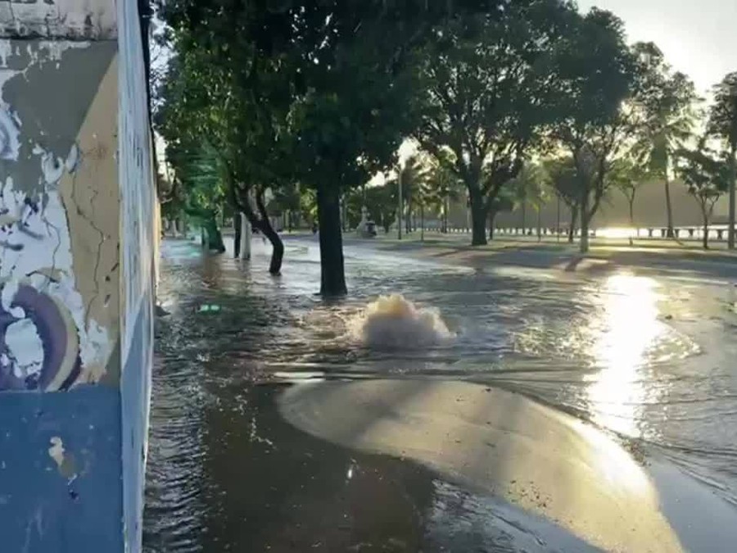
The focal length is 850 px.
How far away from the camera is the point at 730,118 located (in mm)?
32990

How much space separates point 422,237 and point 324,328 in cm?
4562

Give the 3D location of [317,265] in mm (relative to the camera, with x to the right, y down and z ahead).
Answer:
(-1624, -339, 27072)

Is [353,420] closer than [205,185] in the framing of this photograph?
Yes

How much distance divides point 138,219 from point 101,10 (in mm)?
1372

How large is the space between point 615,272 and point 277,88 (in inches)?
543

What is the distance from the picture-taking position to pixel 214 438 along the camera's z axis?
5.70 m

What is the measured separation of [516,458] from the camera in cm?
521

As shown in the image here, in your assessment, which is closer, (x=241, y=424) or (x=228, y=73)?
(x=241, y=424)

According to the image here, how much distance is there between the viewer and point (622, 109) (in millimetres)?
36323

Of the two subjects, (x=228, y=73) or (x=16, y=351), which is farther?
(x=228, y=73)

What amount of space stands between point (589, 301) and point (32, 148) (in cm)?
1354

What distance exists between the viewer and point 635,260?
29.5 metres

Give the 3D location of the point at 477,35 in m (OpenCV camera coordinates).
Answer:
(1.80, -3.99, 13.95)

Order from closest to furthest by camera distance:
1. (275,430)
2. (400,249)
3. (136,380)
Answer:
(136,380) < (275,430) < (400,249)

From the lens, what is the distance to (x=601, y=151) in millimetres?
38560

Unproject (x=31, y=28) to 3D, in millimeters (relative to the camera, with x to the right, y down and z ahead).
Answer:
(-945, -697, 2427)

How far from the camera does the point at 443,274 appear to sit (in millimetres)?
23034

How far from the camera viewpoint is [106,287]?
8.17 feet

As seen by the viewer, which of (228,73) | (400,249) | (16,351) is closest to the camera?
(16,351)

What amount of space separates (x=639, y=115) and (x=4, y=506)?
126ft

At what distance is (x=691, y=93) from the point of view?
37.7m

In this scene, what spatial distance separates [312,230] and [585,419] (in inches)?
2816
